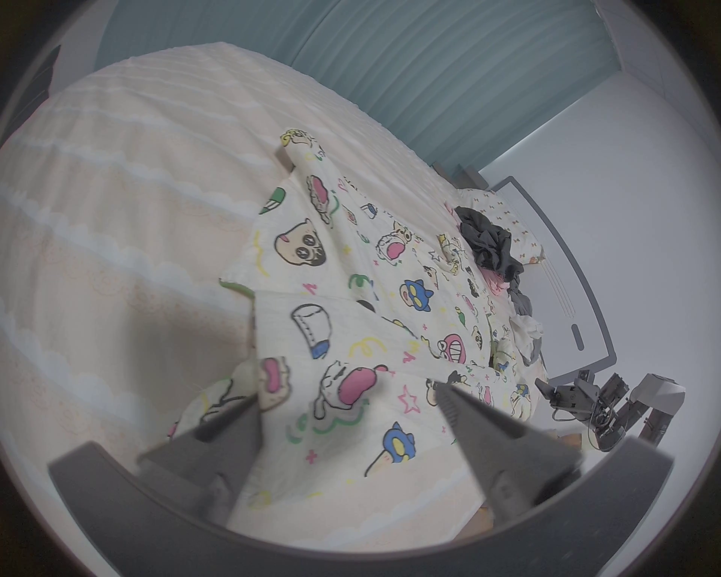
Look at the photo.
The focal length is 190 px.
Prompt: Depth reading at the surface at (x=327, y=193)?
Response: 165 mm

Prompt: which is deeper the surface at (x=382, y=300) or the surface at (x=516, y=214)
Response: The surface at (x=516, y=214)

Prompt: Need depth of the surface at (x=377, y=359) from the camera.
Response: 136 mm

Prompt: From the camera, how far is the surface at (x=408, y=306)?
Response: 212 mm

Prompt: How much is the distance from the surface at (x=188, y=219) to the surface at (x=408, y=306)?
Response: 217 mm

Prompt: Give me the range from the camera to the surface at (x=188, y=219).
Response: 107 mm

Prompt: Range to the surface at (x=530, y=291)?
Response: 954 mm

